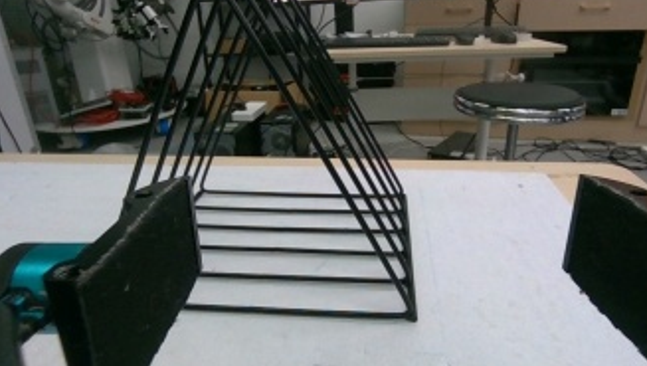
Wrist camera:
* **closest between pixel (125, 139) and pixel (612, 30):** Pixel (612, 30)
* **camera depth of pixel (598, 56):** 2.2 m
* **depth of pixel (531, 159):** 2.1 m
* **measured depth of pixel (92, 0):** 2.6 m
* **farther target (pixel (426, 8), pixel (125, 347)):** Pixel (426, 8)
